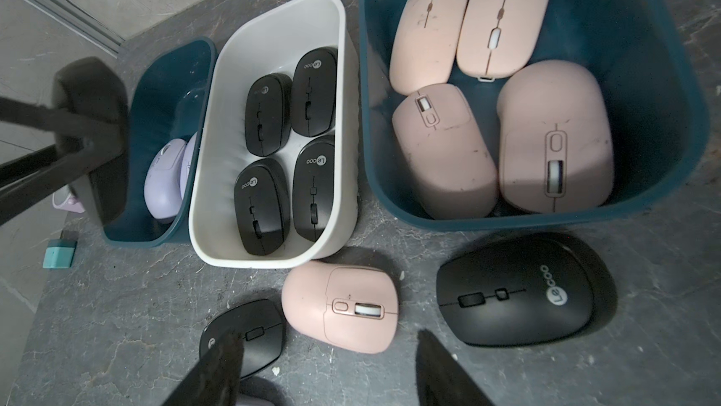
fingertip plane to the pink mouse at (339, 306)	8.9 cm
the black mouse at (527, 299) L/R of the gripper	Right
the pink mouse at (339, 306) sideways correction	Right: 0.5 cm
the black mouse at (527, 299) depth along approach from the jaw tips	5.9 cm
